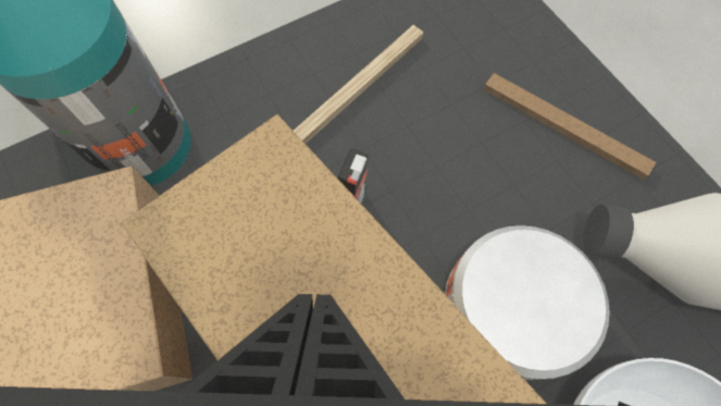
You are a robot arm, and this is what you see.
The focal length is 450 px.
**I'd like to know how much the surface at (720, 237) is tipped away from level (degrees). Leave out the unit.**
28

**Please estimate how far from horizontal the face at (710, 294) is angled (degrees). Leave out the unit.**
76

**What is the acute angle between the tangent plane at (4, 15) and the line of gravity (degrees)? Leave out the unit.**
33

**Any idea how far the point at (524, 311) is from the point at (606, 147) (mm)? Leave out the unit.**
146

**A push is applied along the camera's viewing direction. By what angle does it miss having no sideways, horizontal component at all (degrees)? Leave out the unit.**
23

